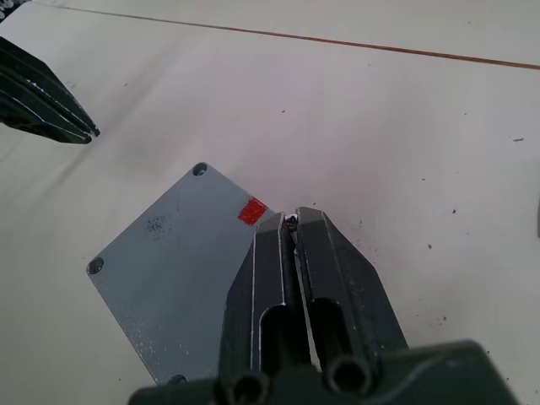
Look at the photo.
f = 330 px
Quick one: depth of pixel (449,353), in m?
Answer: It's about 0.052 metres away.
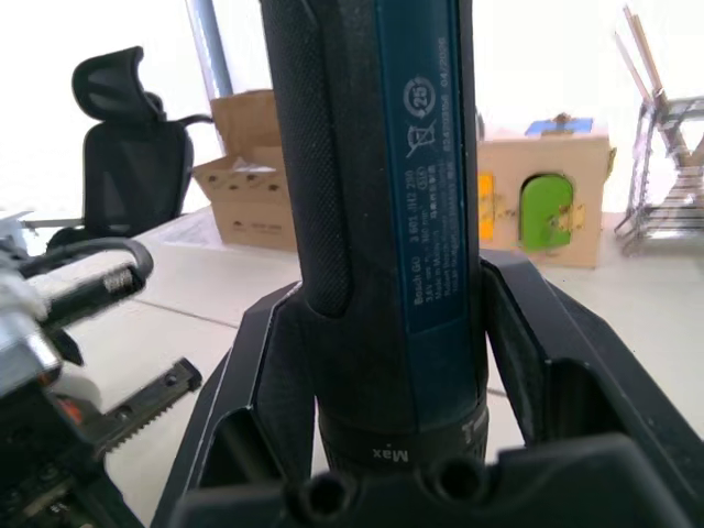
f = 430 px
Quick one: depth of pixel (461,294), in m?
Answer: It's about 0.077 metres away.
